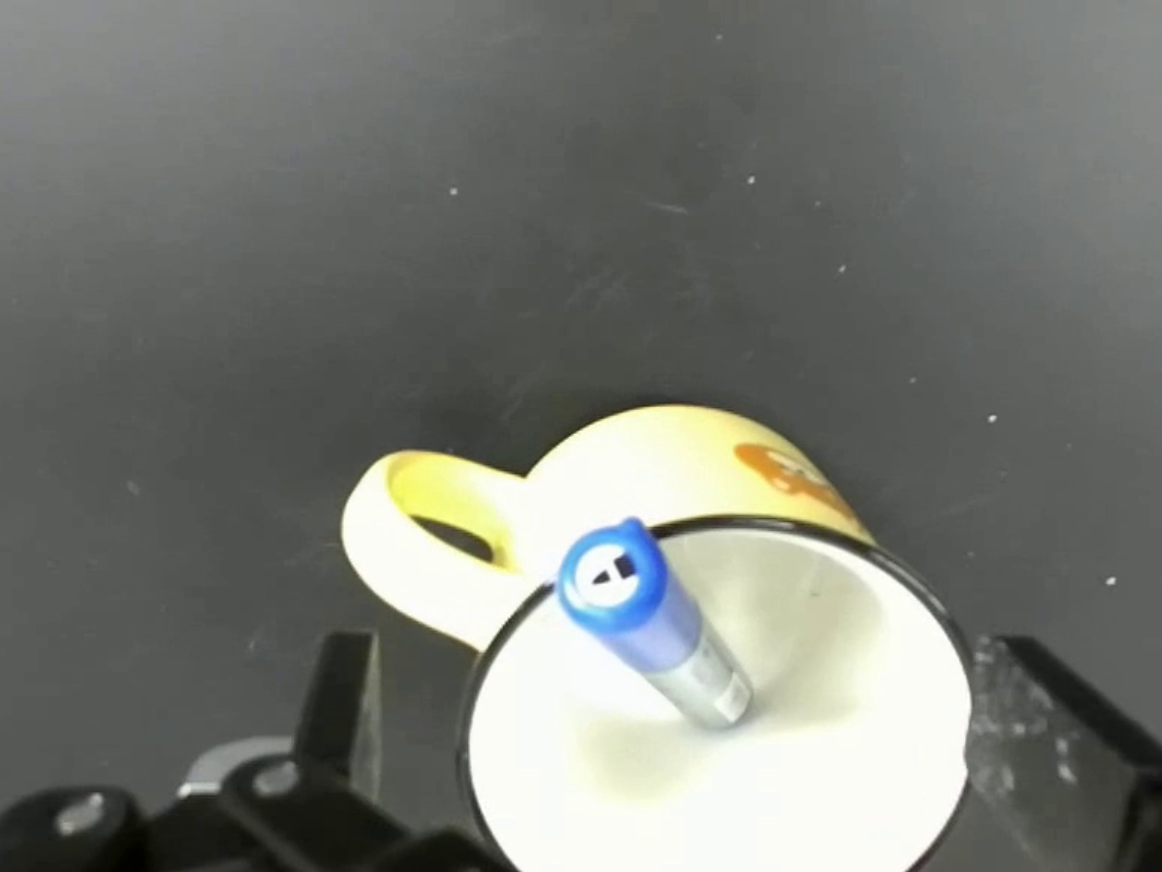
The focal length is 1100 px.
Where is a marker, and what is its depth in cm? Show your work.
Location: (643, 616)
Opposite edges: (616, 657), (698, 605)
Size in the image = √((698 − 616)² + (657 − 605)²) = 97 px
Real size ≈ 1.6 cm
Depth = focal length × real size / size in the image = 1100 × 1.6 / 97 = 18.1 cm
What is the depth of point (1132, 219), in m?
0.24
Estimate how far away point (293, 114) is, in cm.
24.2
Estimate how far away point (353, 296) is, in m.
0.26
